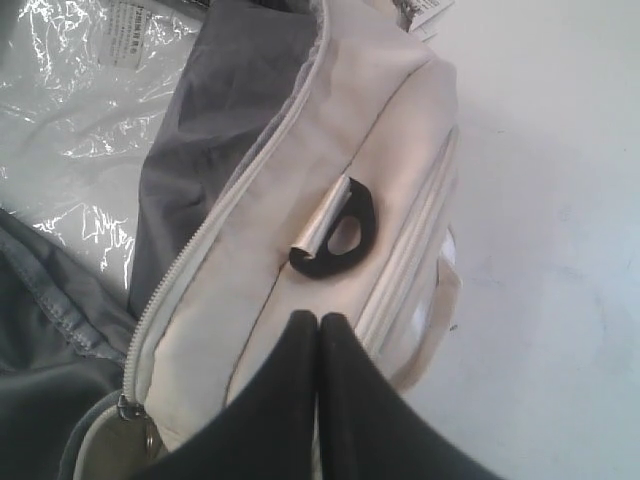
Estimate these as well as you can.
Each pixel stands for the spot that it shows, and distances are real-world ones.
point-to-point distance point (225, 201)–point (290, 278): 44 mm
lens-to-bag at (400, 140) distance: 232 mm
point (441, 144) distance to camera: 233 mm
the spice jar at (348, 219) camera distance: No spice jar in view
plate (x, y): Plate not found
